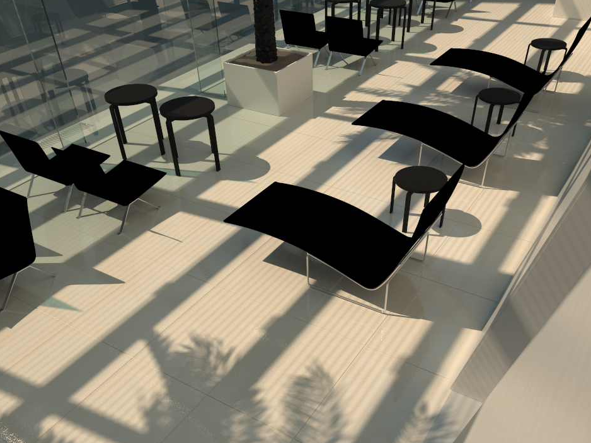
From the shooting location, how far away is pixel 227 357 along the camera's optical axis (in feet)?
14.9

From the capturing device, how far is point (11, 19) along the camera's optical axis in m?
6.84

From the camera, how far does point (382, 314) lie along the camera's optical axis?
16.2 feet

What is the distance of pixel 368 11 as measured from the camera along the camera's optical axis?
453 inches

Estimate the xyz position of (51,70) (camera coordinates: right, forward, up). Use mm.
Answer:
(-2906, 7056, 1765)

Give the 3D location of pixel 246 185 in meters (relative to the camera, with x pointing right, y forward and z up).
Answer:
(-0.61, 7.09, 0.44)

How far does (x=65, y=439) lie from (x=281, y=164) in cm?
460

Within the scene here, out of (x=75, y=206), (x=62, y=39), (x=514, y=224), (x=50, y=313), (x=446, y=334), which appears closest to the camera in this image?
(x=446, y=334)

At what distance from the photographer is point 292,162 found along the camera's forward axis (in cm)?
759

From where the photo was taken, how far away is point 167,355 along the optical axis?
460cm

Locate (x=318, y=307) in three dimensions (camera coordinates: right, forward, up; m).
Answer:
(0.21, 5.07, -0.79)

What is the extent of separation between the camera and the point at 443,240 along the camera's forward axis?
5931mm

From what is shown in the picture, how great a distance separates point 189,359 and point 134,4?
18.7 feet

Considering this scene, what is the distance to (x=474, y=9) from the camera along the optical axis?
13761mm

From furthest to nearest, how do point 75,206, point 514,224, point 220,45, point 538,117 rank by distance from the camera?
point 220,45 → point 538,117 → point 75,206 → point 514,224

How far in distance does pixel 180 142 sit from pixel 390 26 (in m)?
6.59

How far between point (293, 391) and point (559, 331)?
3508mm

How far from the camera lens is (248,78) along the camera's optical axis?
888 cm

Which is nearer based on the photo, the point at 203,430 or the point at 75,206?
the point at 203,430

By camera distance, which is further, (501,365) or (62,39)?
(62,39)

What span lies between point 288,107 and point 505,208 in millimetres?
3970

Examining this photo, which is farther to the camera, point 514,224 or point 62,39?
point 62,39

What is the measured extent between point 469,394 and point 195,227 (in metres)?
3.56
